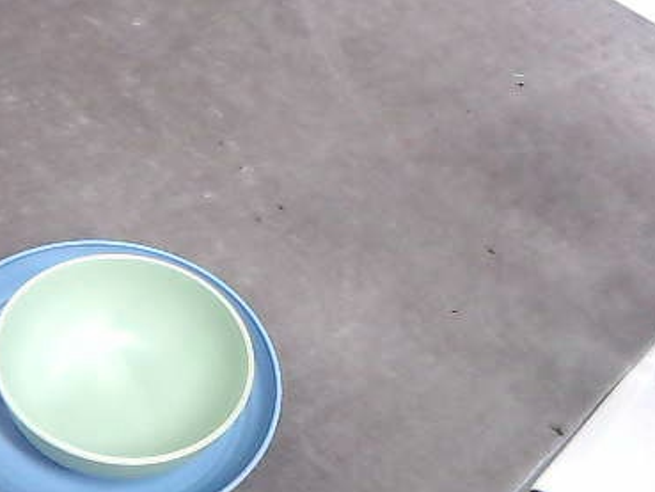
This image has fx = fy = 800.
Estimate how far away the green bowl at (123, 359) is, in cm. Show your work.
Real size: about 13.6 cm
Edges: (17, 424), (224, 300)
Apparent size = sqrt((224 - 17)^2 + (424 - 300)^2) = 241 px
Distance = focal length * real size / apparent size = 800 * 13.6 / 241 = 45.1 cm
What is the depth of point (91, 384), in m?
0.47
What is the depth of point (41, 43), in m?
0.68
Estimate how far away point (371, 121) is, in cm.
69.5
